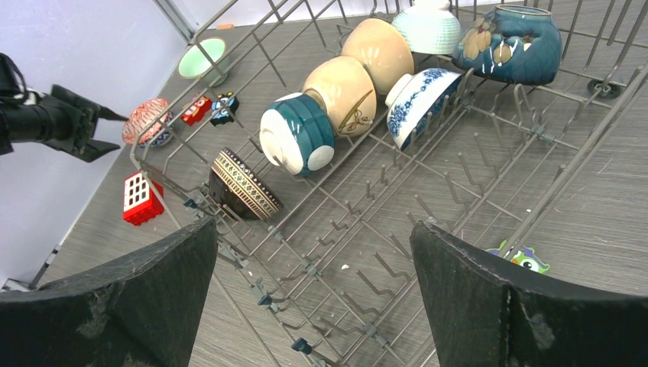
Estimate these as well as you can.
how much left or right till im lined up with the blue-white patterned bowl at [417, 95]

I'd say 0.117 metres right.

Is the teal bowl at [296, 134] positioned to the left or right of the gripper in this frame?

left

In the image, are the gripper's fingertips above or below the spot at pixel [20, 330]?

In the image, the gripper's fingertips are above the spot at pixel [20, 330].

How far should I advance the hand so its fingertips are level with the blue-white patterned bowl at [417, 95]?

About 0.244 metres.

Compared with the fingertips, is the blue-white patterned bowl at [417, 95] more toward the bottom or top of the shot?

The blue-white patterned bowl at [417, 95] is closer to the top edge than the fingertips.

